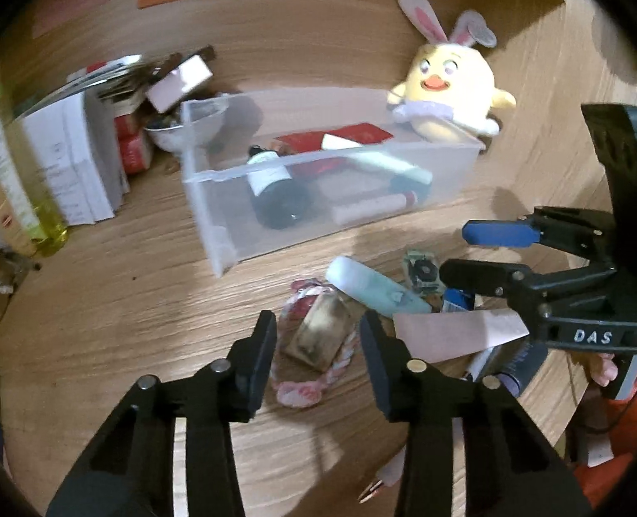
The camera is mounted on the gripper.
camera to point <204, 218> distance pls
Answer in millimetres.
125 millimeters.
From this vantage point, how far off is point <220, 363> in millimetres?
76 millimeters.
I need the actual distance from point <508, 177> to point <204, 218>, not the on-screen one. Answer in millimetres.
447 millimeters.
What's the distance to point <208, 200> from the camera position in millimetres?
118 millimeters.
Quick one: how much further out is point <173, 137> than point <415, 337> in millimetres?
89 millimeters.
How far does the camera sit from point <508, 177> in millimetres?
327 millimeters.
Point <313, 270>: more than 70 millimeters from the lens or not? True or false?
True.
